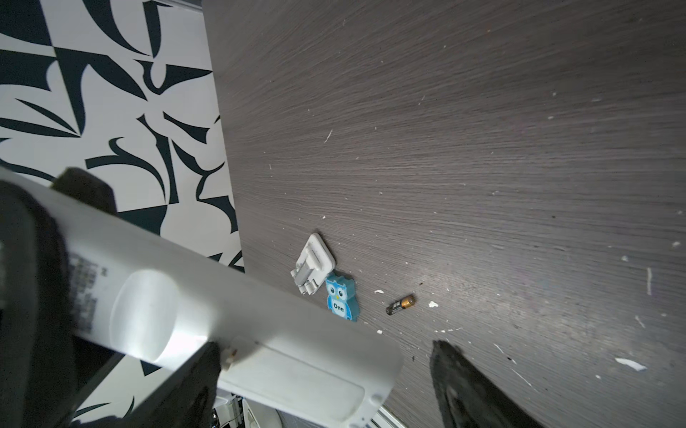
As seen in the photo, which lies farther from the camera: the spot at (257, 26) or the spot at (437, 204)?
the spot at (257, 26)
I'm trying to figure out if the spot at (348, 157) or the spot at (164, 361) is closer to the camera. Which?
the spot at (164, 361)
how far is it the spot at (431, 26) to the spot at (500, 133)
about 11.1 centimeters
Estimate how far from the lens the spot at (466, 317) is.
about 24.1 centimeters
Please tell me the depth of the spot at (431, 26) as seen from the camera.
about 21.5 centimeters
